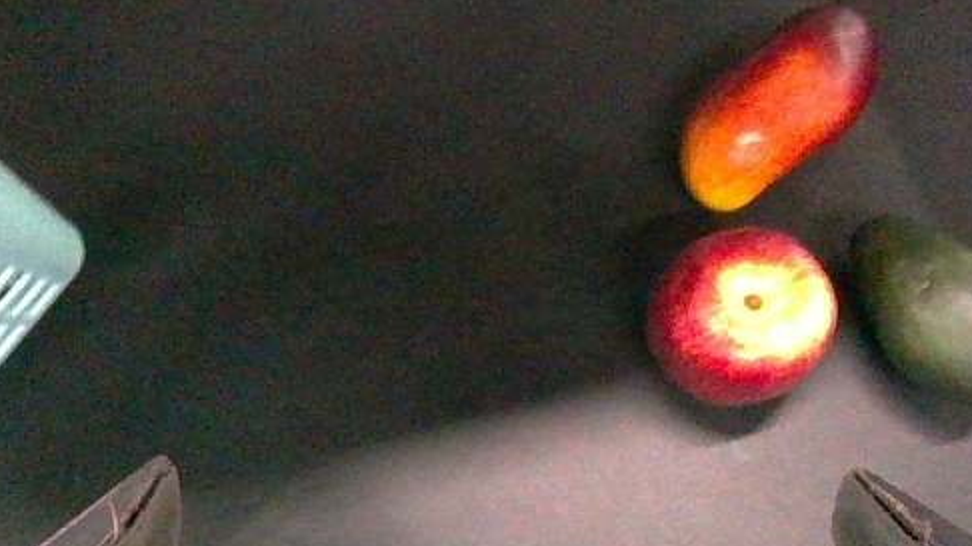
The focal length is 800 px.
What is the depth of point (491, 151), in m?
0.443
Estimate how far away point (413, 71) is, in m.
0.472
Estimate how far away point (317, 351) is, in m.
0.415
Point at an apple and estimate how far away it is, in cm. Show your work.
Location: (745, 309)
Edge pixels: (675, 383), (807, 250)
Apparent size = sqrt((807 - 675)^2 + (383 - 250)^2) = 187 px
Actual size: about 8.0 cm
Depth = focal length * actual size / apparent size = 800 * 8.0 / 187 = 34.2 cm
